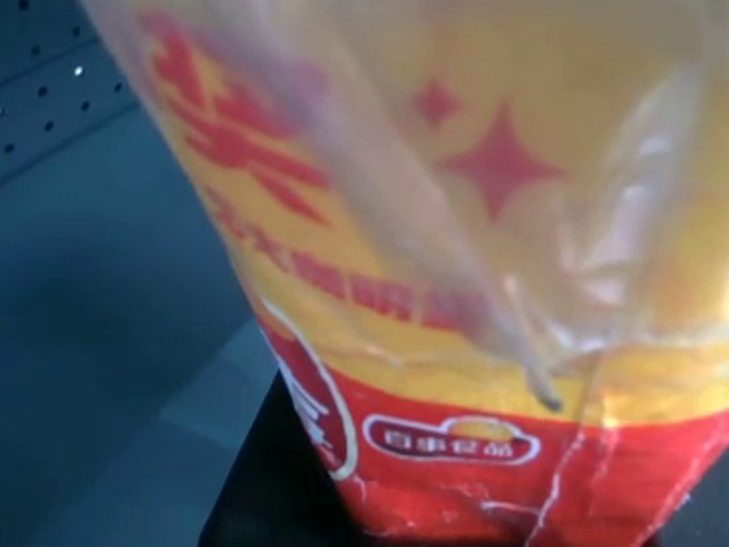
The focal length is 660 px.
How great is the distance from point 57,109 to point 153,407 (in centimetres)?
17.6

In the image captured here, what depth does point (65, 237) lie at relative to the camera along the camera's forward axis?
1.121 feet

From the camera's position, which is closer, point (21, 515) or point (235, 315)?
point (21, 515)

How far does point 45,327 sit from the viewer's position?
31.0 centimetres

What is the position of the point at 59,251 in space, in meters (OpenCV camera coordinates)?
(-0.151, -0.011, 0.336)

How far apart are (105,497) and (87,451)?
0.071ft

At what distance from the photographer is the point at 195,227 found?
365 mm

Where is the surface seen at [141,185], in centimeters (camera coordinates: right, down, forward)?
(-12.3, -4.9, 37.3)

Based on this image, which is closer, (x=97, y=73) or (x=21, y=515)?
(x=21, y=515)

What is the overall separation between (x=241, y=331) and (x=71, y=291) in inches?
3.23

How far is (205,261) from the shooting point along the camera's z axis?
0.353 m

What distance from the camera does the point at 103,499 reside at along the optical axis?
0.270 meters

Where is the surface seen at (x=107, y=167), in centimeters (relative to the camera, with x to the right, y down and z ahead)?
(-14.3, -5.9, 37.5)

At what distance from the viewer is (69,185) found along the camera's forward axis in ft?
1.182

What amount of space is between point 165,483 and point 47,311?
0.101 meters

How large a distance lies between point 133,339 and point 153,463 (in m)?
0.062

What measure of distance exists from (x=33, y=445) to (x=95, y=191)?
144 millimetres

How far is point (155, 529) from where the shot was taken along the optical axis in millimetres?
267

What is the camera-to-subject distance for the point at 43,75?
13.47 inches

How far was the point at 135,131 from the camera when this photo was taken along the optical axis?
39.7 cm
